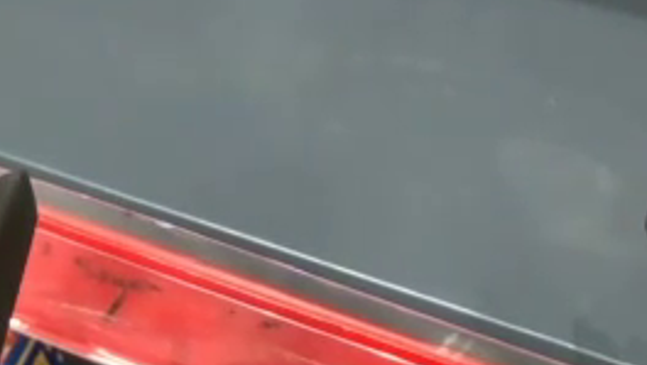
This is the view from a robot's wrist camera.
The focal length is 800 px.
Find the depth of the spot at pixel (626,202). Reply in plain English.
The range from the camera to the spot at pixel (626,202) is 204 millimetres.
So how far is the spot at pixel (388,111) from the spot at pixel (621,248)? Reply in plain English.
Measured point to point, the spot at pixel (388,111) and the spot at pixel (621,248) are 68 millimetres apart.
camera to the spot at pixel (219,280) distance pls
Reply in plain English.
From where the picture was taken, the spot at pixel (219,280) is about 184 millimetres away.
